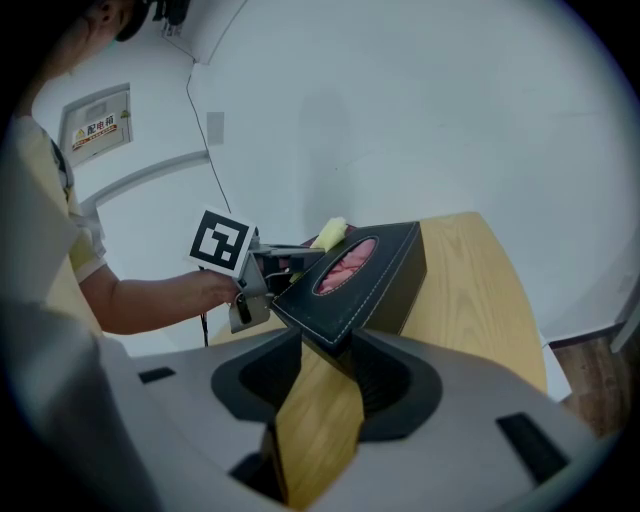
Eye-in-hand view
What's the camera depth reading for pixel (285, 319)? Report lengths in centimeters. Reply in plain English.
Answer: The estimated depth of pixel (285, 319) from the camera is 15.2 centimeters.
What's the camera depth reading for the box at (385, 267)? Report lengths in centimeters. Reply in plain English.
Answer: The estimated depth of the box at (385, 267) from the camera is 14.6 centimeters.
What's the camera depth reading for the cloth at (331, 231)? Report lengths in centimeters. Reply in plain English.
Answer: The estimated depth of the cloth at (331, 231) from the camera is 25.2 centimeters.
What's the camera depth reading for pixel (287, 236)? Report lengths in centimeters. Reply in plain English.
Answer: The estimated depth of pixel (287, 236) from the camera is 76.0 centimeters.
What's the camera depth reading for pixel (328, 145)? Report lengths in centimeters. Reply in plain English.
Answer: The estimated depth of pixel (328, 145) from the camera is 43.4 centimeters.
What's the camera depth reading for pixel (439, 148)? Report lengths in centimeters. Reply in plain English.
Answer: The estimated depth of pixel (439, 148) from the camera is 28.0 centimeters.
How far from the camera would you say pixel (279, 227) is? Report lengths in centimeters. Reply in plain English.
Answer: The depth of pixel (279, 227) is 75.9 centimeters.
